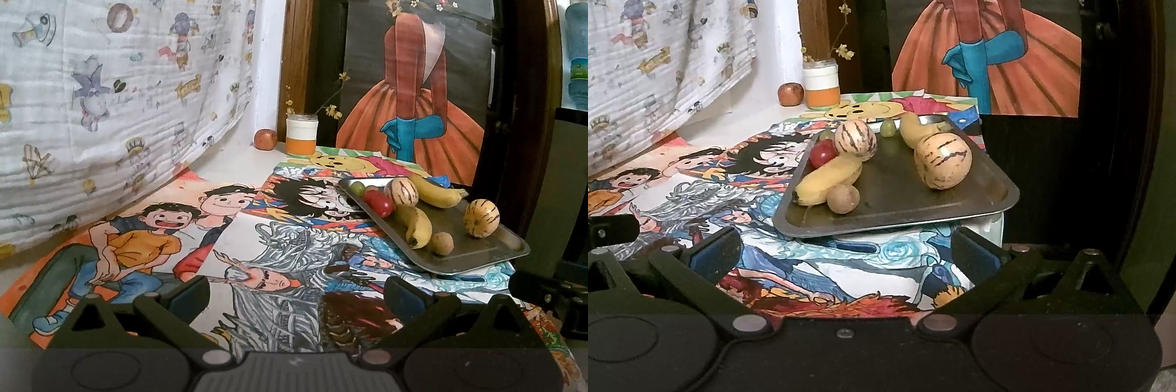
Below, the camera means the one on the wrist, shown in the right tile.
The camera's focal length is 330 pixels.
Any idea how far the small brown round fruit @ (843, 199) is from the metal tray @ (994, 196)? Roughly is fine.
5 inches
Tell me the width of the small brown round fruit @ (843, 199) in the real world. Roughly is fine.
1 inch
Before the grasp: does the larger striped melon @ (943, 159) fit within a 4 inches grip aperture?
Yes
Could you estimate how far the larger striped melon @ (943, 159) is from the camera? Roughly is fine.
11 inches
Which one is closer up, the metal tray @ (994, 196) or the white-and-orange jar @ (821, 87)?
The metal tray
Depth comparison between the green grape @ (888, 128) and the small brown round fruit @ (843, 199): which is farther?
The green grape
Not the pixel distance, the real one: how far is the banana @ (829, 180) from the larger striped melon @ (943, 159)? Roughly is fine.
4 inches
